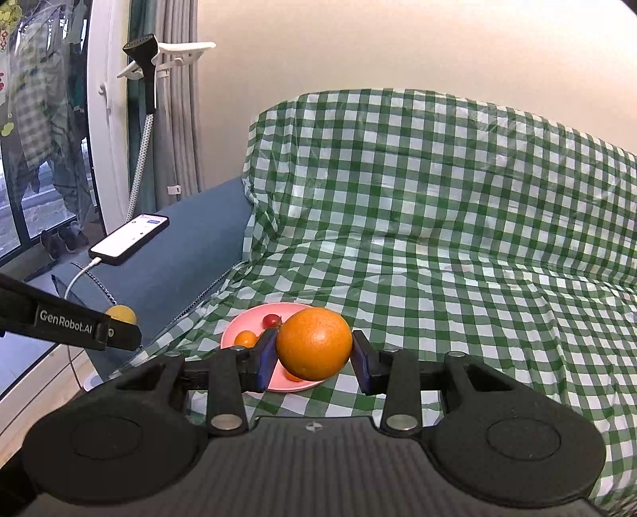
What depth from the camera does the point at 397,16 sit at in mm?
683

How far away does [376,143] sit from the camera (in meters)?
0.751

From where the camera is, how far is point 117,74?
0.701 m

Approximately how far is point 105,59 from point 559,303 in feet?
5.670

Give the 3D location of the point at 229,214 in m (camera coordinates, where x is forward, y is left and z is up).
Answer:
(0.640, 0.188, 0.115)

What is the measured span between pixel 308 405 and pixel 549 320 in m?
0.547

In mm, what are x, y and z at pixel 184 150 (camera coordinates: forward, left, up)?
(1036, 515, 458)

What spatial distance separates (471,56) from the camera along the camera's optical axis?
668mm

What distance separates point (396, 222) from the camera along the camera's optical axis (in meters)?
0.772

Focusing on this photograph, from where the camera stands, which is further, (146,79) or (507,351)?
(146,79)

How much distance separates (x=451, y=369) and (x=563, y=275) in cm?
90.0

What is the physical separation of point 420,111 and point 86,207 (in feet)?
6.848

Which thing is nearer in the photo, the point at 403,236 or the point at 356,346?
the point at 356,346

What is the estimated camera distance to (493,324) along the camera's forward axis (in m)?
0.524

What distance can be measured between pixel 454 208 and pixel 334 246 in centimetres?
34.6

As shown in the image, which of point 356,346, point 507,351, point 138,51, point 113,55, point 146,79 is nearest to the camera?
point 356,346

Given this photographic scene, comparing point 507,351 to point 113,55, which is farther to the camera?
point 113,55

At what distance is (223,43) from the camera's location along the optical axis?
35.26 inches

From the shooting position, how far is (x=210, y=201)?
2.121 feet

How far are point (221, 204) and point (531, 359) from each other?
0.730 meters

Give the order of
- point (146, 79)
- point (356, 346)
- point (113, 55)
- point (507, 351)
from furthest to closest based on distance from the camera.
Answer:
point (113, 55), point (146, 79), point (507, 351), point (356, 346)

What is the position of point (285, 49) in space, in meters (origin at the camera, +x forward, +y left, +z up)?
(0.851, 0.104, 0.773)

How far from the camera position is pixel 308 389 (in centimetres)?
40.9
